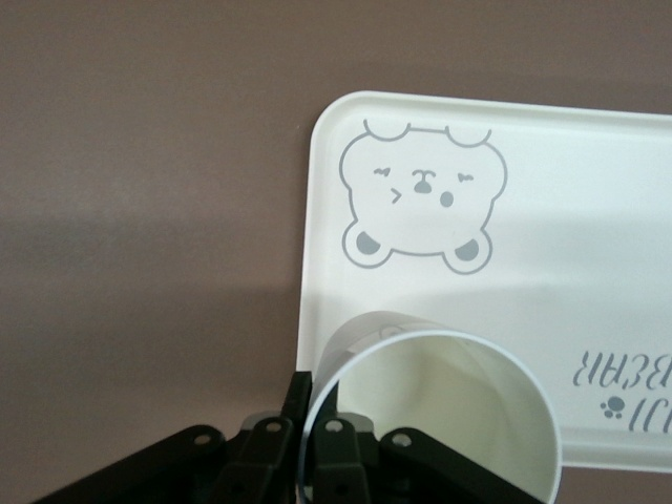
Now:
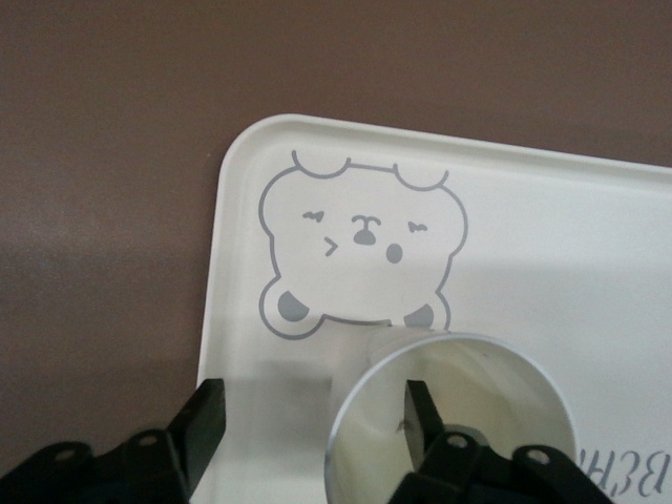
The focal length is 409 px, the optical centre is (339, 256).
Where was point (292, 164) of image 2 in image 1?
[364, 130]
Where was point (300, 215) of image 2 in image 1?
[372, 171]
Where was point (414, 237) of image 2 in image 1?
[462, 186]
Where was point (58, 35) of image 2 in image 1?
[180, 38]
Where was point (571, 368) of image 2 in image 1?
[593, 289]
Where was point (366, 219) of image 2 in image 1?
[424, 173]
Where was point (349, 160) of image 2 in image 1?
[409, 124]
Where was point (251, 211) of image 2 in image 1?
[333, 170]
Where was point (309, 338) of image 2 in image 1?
[381, 267]
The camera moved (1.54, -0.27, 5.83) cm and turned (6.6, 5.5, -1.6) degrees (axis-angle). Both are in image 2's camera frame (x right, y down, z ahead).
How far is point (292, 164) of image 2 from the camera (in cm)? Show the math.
Match in image 1: (364, 130)
Lens distortion: small
Corrected for the turn = (364, 130) rotated by (-6.6, -5.5, 1.6) degrees = (327, 180)
Parallax in x = 327 - 292 = 35 px
Pixels from centre = 327 - 339 = -12 px
Depth = (focal length * move right - pixels from centre * move ahead) / parallax = (409 * 1.54 - (-12) * 5.83) / 35 = (629.86 - (-69.96)) / 35 = 699.82 / 35 = 20.0 cm
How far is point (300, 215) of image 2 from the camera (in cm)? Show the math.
Match in image 1: (372, 171)
Lens distortion: small
Corrected for the turn = (372, 171) rotated by (-6.6, -5.5, 1.6) degrees = (334, 220)
Parallax in x = 334 - 300 = 34 px
Pixels from centre = 334 - 339 = -5 px
Depth = (focal length * move right - pixels from centre * move ahead) / parallax = (409 * 1.54 - (-5) * 5.83) / 34 = (629.86 - (-29.15)) / 34 = 659.01 / 34 = 19.4 cm
